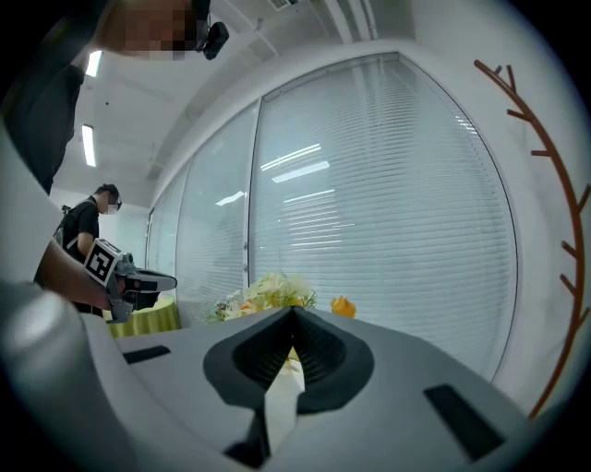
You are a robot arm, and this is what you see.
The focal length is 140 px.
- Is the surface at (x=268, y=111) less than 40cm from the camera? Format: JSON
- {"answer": false}
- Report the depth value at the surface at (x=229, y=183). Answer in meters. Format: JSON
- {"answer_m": 0.789}
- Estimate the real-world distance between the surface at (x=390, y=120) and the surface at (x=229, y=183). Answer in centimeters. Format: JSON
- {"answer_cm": 88.2}
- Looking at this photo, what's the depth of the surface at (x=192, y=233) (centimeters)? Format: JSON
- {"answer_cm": 96.1}
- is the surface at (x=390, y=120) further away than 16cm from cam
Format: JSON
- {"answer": true}
